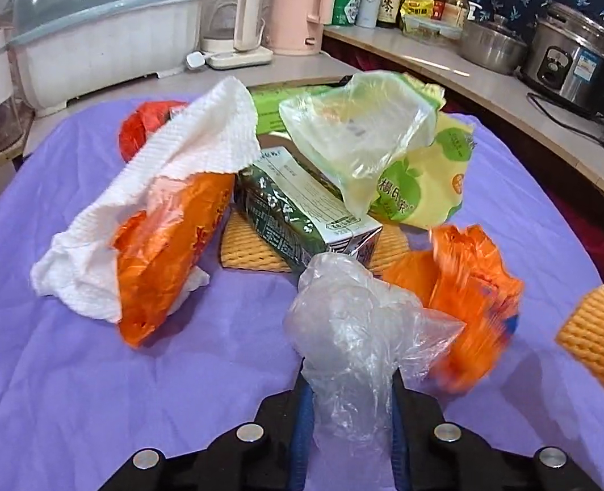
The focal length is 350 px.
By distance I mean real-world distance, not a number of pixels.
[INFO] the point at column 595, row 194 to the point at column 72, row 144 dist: 803 millimeters
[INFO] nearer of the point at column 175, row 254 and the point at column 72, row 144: The point at column 175, row 254
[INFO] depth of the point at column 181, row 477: 64 millimeters
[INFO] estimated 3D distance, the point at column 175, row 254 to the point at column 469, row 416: 194 millimeters
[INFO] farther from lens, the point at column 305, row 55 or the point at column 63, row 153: The point at column 305, row 55
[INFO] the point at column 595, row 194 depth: 446 millimeters
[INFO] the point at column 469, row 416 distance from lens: 174 millimeters
